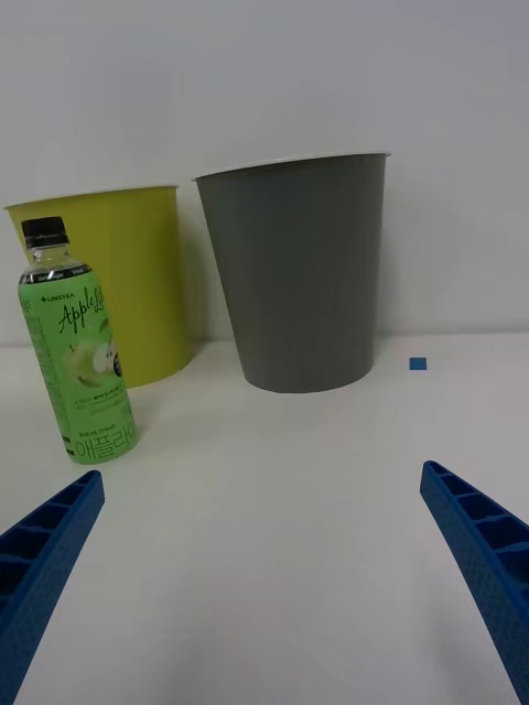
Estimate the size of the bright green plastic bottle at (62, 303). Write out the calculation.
Real size ~ 20.5 cm
Opposite edges: (37, 219), (109, 459)
Size in the image = sqrt((109 - 37)**2 + (459 - 219)**2) = 251 px
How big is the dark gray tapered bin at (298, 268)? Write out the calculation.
Real size ~ 22.8 cm
Opposite edges: (291, 160), (316, 390)
Size in the image = sqrt((316 - 291)**2 + (390 - 160)**2) = 231 px
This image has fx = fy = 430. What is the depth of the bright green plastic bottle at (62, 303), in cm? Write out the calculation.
Depth = focal length * real size / size in the image = 430 * 20.5 / 251 = 35.1 cm
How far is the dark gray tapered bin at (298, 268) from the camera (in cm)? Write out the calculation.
Depth = focal length * real size / size in the image = 430 * 22.8 / 231 = 42.4 cm
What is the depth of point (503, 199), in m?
0.514
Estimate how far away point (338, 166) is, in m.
0.374
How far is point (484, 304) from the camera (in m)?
0.563
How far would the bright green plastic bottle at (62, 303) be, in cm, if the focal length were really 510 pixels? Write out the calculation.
Depth = focal length * real size / size in the image = 510 * 20.5 / 251 = 41.7 cm
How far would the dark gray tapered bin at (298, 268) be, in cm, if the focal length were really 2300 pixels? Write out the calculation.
Depth = focal length * real size / size in the image = 2300 * 22.8 / 231 = 227.0 cm
